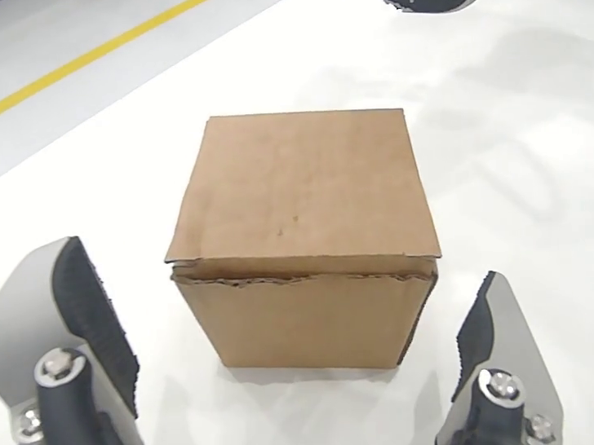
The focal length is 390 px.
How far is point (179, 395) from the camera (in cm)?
17.8
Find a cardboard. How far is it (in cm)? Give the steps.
Location: (303, 252)
Endpoints: (173, 239), (436, 239)
Size in the image = 436 - 173 = 263 px
True size ~ 7.8 cm
Distance from the camera = focal length * true size / size in the image = 390 * 7.8 / 263 = 11.6 cm
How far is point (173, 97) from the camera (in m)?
0.32
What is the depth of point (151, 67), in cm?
161.4
